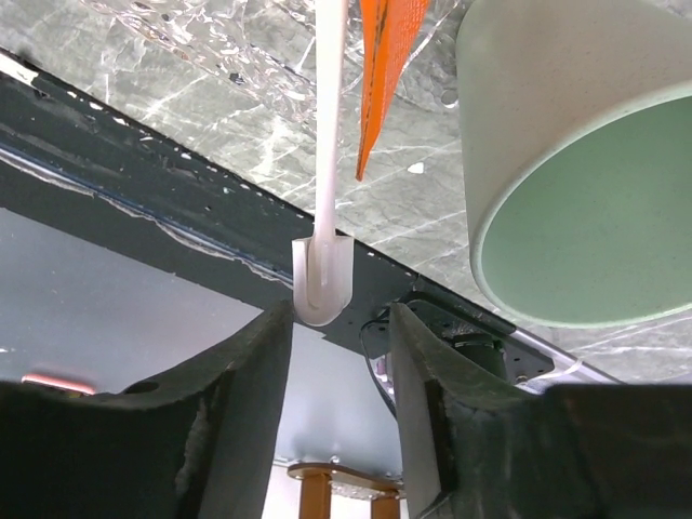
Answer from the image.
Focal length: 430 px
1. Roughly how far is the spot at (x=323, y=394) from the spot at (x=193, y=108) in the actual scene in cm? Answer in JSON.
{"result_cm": 37.3}
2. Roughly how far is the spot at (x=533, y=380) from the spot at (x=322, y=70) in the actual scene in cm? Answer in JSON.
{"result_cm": 42.9}
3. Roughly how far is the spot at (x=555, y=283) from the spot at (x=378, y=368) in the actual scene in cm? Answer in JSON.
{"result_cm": 31.3}
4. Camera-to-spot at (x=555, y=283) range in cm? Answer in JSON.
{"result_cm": 14.7}
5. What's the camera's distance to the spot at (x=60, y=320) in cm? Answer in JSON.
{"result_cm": 39.6}
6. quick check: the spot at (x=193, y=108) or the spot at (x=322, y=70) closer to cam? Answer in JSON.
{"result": "spot at (x=322, y=70)"}
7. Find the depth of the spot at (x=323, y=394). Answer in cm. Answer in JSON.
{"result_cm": 50.8}
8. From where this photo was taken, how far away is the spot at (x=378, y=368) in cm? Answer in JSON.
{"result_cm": 43.9}
